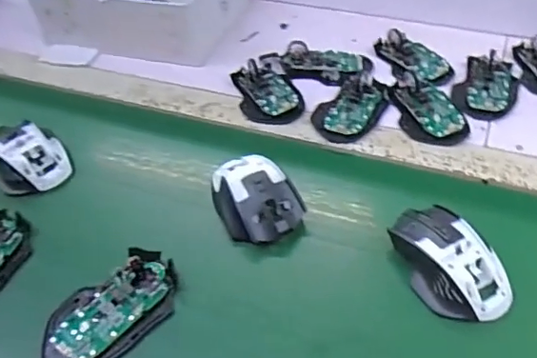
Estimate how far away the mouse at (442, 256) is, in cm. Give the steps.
Endpoints: (401, 213), (498, 320)
True span ≈ 12.1 cm
Span in pixels = √((498 - 401)² + (320 - 213)²) = 144 px
Focal length ≈ 540 px
Depth = focal length × true span / span in pixels = 540 × 12.1 / 144 = 45.4 cm
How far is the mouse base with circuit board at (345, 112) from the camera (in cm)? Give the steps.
Endpoints: (323, 137), (382, 84)
True span ≈ 9.3 cm
Span in pixels = √((382 - 323)² + (137 - 84)²) = 79 px
Depth = focal length × true span / span in pixels = 540 × 9.3 / 79 = 63.6 cm
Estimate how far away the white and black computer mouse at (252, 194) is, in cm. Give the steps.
Endpoints: (232, 159), (276, 242)
True span ≈ 8.9 cm
Span in pixels = √((276 - 232)² + (242 - 159)²) = 94 px
Depth = focal length × true span / span in pixels = 540 × 8.9 / 94 = 51.1 cm
